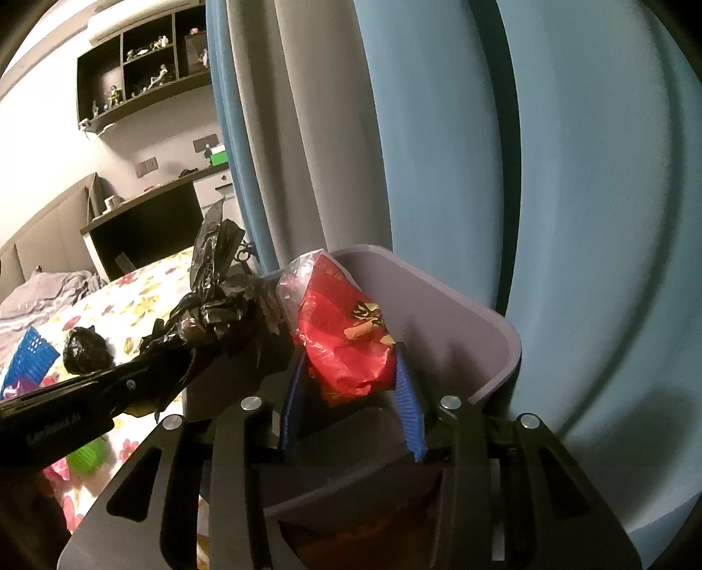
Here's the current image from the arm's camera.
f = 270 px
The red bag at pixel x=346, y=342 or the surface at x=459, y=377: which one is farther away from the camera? surface at x=459, y=377
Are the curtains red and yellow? No, the curtains are blue and grey-beige.
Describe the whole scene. A black gripper with blue pads holds a crumpled red wrapper at an open greyish-purple bin. Blue and grey-beige curtains hang behind it, and a flower-patterned surface with assorted items is on the left. Further back are a padded headboard, a desk and dark wall shelves holding small figures.
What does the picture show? A gripper holds a crumpled red plastic wrapper at a bin in a bedroom with long curtains.
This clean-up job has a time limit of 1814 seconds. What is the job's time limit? The time limit is 1814 seconds.
